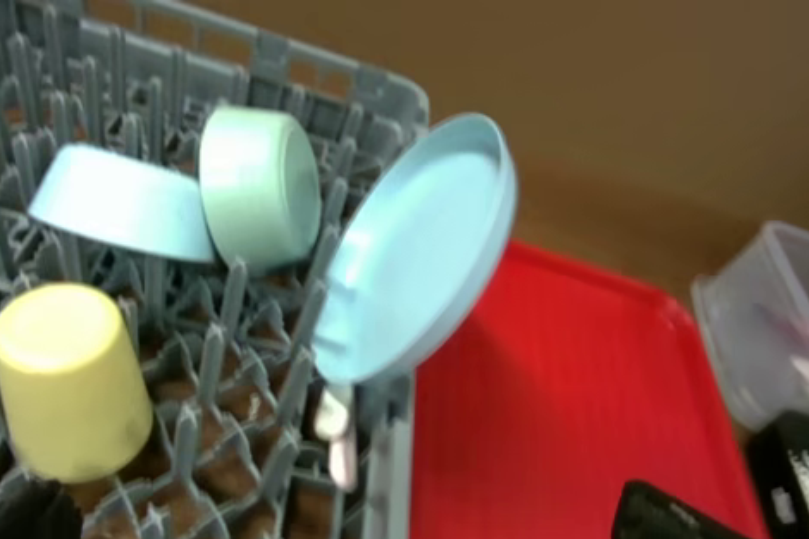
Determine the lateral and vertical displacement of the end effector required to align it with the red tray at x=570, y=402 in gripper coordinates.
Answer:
Right: 7.4 inches, then down: 8.0 inches.
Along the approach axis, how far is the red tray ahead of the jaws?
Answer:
Approximately 12.5 inches.
